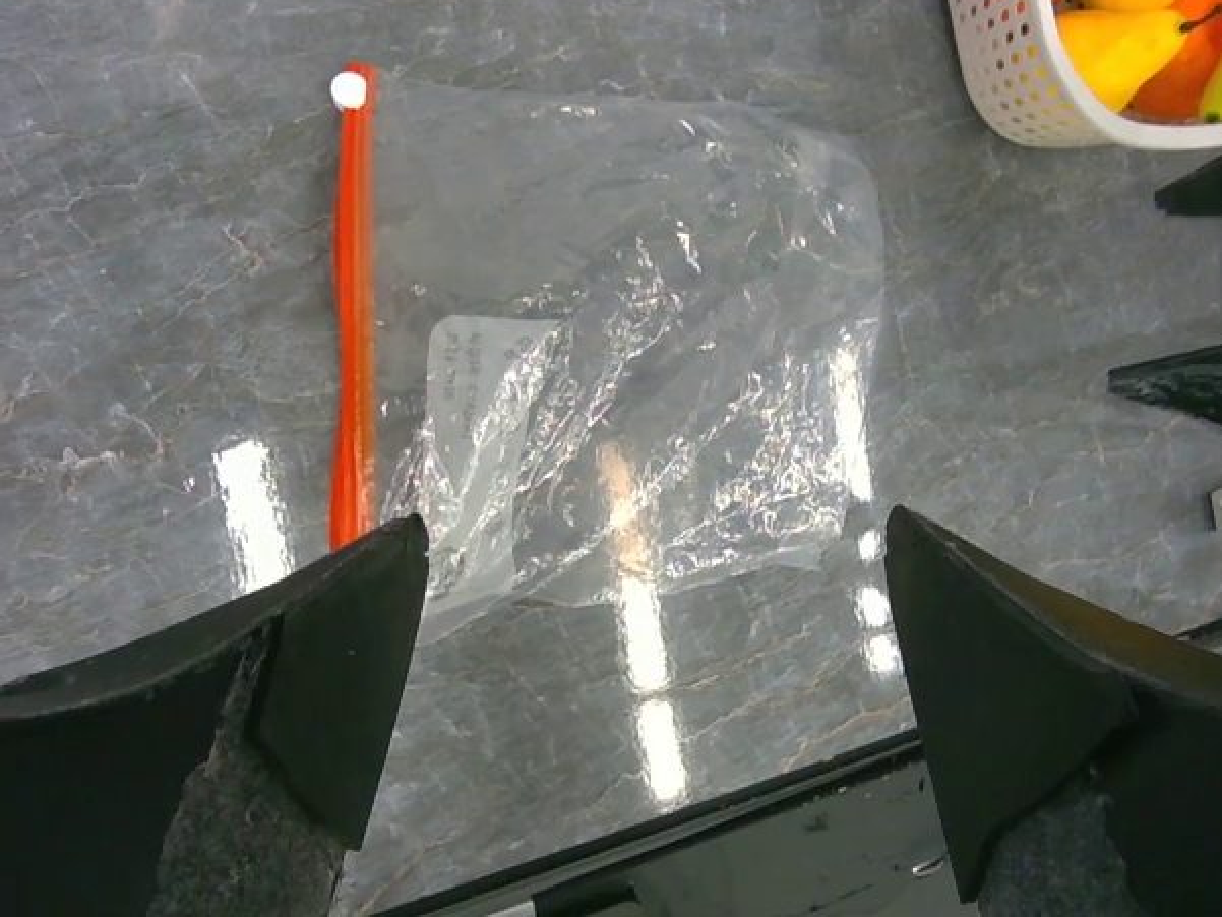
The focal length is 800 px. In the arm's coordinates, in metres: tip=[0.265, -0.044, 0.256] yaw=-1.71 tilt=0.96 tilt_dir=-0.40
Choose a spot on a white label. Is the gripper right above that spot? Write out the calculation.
White label: pixel (484, 358)
Going straight down, the gripper lands at: (480, 489)
Gap right in the picture ~ 0.001 m
Gap up in the picture ~ 0.062 m
Picture right, in the arm's axes = (cos(yaw), sin(yaw)) = (cos(-1.71), sin(-1.71)) = (-0.139, -0.990)
Picture up, in the arm's axes = (-sin(yaw), cos(yaw)) = (0.990, -0.139)
Move = gap right * picture right + gap up * picture up = 0.001 * (-0.139, -0.990) + 0.062 * (0.990, -0.139) = (0.061, -0.010) m
New position = tip + move = (0.265, -0.044) + (0.061, -0.010) = (0.326, -0.054) m
Distance to move = sqrt(0.061**2 + (-0.010)**2) = 0.062 m
Lined up (within 0.02 m)? 0.062 >= 0.02, so no
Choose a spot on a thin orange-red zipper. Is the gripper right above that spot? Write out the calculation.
Thin orange-red zipper: pixel (354, 267)
Going straight down, the gripper lands at: (480, 489)
Gap right in the picture ~ -0.057 m
Gap up in the picture ~ 0.100 m
Picture right, in the arm's axes = (cos(yaw), sin(yaw)) = (cos(-1.71), sin(-1.71)) = (-0.139, -0.990)
Picture up, in the arm's axes = (-sin(yaw), cos(yaw)) = (0.990, -0.139)
Move = gap right * picture right + gap up * picture up = -0.057 * (-0.139, -0.990) + 0.100 * (0.990, -0.139) = (0.107, 0.043) m
New position = tip + move = (0.265, -0.044) + (0.107, 0.043) = (0.372, -0.001) m
Distance to move = sqrt(0.107**2 + 0.043**2) = 0.115 m
Lined up (within 0.02 m)? 0.115 >= 0.02, so no
